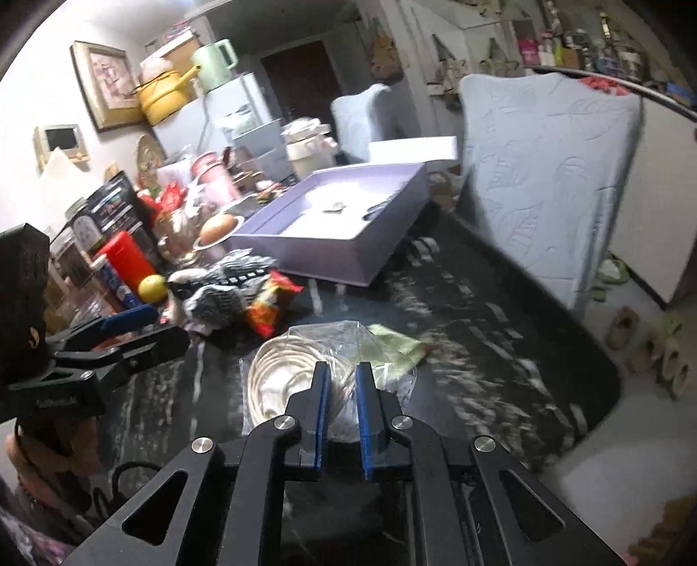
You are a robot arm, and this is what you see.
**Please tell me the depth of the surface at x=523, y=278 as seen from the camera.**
around 22.7 centimetres

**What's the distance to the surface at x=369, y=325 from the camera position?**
around 24.2 centimetres

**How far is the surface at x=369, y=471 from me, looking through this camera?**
around 6.0 centimetres

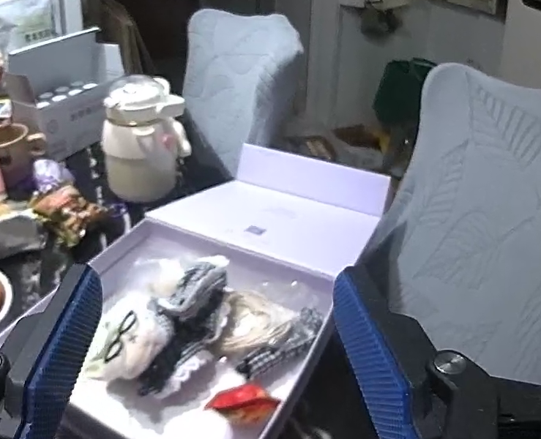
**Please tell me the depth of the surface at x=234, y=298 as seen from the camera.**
around 41.9 centimetres

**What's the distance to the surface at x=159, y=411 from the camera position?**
around 33.8 centimetres

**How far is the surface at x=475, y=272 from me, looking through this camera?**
around 53.2 centimetres

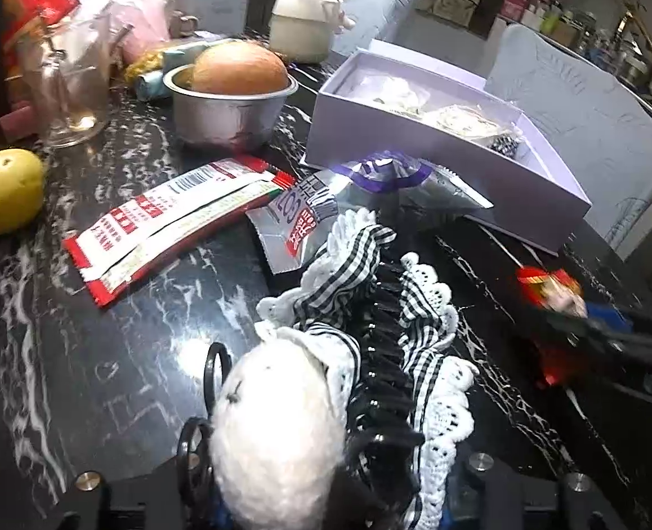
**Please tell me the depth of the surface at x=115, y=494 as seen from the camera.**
around 6.2 centimetres

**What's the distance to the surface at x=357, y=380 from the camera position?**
around 9.5 centimetres

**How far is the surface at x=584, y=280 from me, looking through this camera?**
around 23.7 centimetres

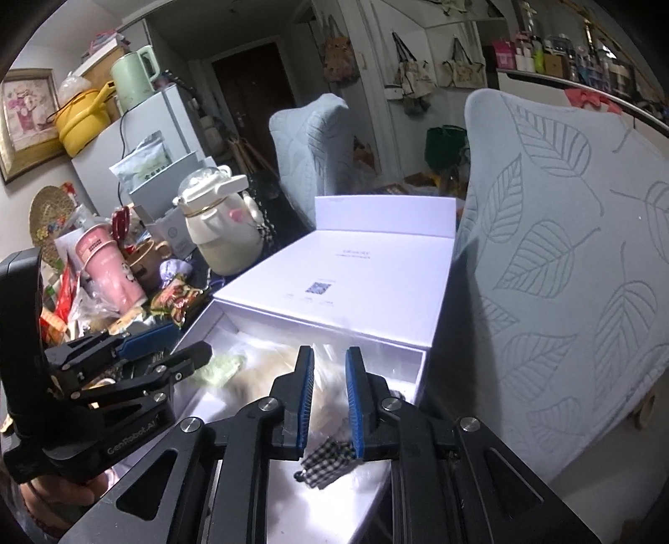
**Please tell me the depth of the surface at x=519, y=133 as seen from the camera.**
around 22.5 centimetres

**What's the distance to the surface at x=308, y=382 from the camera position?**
around 9.4 centimetres

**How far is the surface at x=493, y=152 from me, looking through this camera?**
around 26.7 centimetres

